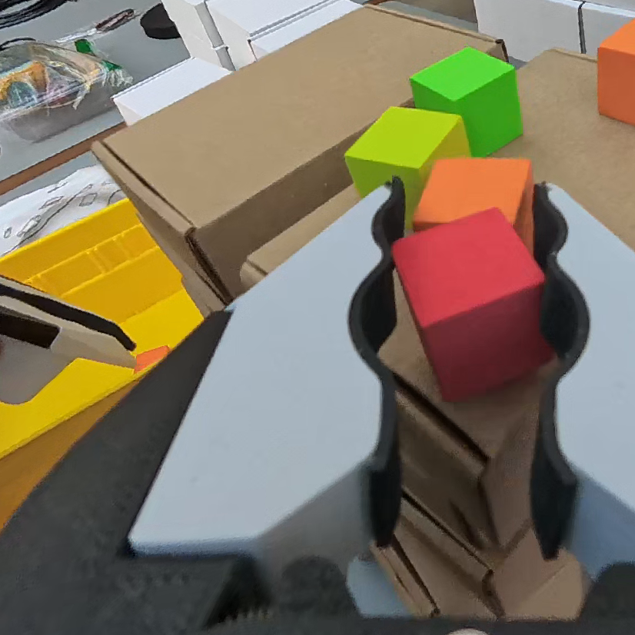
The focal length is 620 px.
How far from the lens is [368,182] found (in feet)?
0.569

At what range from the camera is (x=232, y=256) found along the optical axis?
0.758 feet

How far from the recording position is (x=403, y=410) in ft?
0.460

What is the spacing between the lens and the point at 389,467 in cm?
7.6

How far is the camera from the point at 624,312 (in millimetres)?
85

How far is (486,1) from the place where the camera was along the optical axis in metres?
0.395

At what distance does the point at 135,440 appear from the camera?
0.273 feet

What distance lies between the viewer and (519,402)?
129 mm
